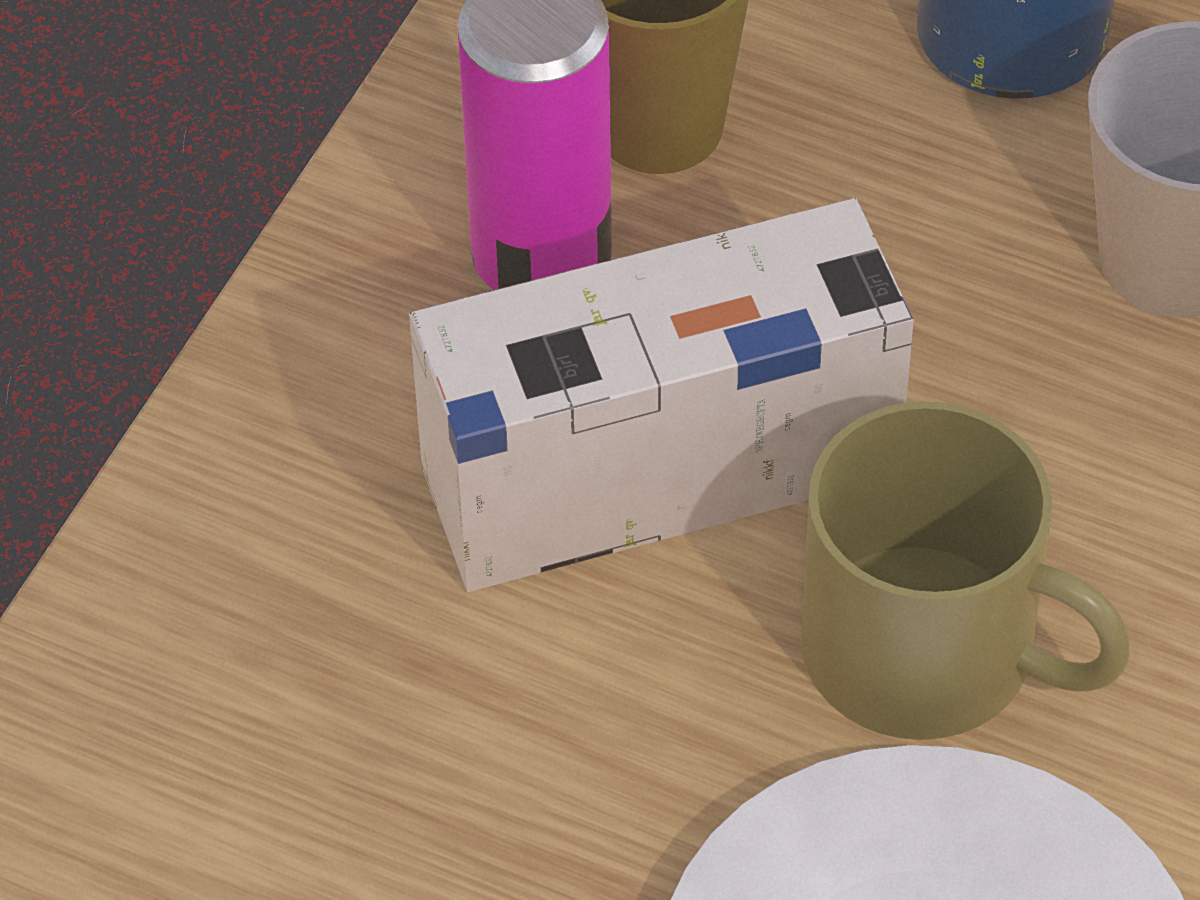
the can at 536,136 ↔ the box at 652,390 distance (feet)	0.4
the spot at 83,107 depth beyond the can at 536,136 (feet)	4.3
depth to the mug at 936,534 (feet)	4.5
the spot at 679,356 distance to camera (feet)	4.3
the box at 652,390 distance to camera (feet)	4.3
